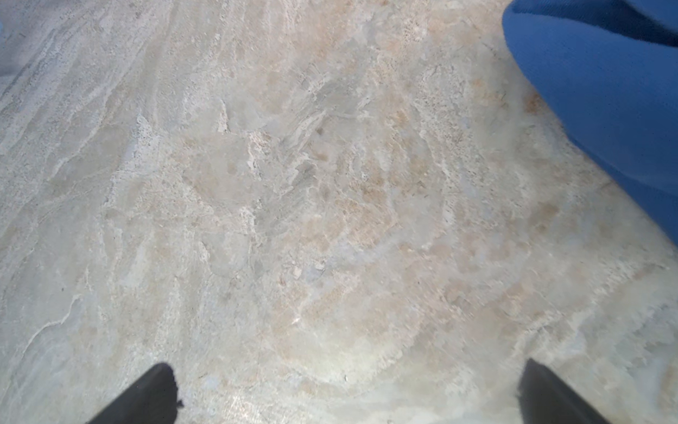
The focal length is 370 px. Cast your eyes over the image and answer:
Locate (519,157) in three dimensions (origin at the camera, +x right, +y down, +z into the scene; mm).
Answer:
(104, -30, 204)

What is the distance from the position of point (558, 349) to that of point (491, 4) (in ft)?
0.628

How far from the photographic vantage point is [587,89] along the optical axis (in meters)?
0.148

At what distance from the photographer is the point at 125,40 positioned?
1.032 feet

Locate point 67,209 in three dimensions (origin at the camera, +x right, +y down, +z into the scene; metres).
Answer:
(-0.226, -0.004, 0.316)

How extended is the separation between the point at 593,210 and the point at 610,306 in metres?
0.046

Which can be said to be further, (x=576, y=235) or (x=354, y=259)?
(x=354, y=259)

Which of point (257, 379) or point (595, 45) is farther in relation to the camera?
point (257, 379)

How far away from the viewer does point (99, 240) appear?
302mm

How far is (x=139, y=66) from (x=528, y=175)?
0.311 m

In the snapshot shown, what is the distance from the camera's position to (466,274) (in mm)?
209

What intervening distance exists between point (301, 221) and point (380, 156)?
6.6 centimetres

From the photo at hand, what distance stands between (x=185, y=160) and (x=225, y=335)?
12.3cm

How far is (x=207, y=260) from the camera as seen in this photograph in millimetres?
267

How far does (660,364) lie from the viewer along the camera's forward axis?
177 millimetres

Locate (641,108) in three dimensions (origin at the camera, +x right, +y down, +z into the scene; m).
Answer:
(0.118, -0.038, 0.134)

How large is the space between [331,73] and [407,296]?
5.79 inches

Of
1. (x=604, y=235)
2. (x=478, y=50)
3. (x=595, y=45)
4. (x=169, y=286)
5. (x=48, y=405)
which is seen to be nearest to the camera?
(x=595, y=45)

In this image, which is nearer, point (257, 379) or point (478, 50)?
point (478, 50)

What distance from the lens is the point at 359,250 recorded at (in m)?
0.231

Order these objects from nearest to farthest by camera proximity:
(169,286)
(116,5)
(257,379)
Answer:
(257,379), (169,286), (116,5)

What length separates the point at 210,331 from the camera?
0.856 feet

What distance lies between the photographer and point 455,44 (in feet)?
0.726
